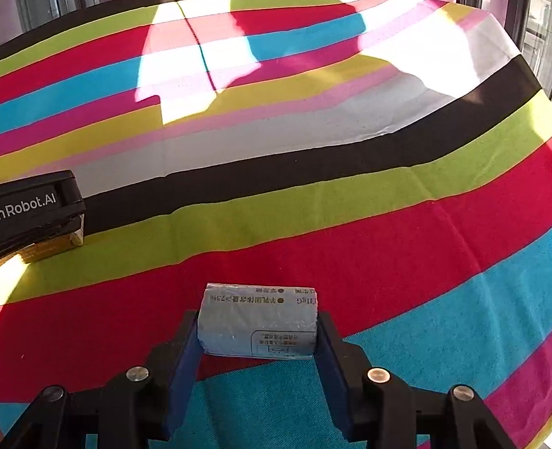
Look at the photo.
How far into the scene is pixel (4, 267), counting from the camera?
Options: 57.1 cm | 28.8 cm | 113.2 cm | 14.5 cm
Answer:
14.5 cm
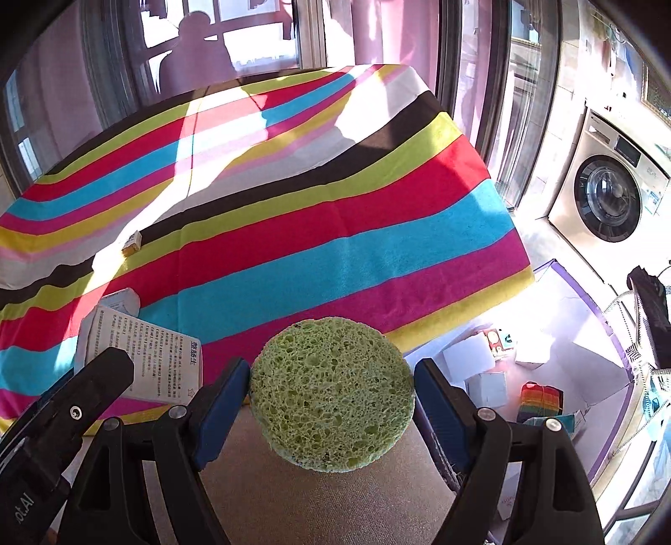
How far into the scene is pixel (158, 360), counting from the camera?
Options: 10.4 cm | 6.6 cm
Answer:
10.4 cm
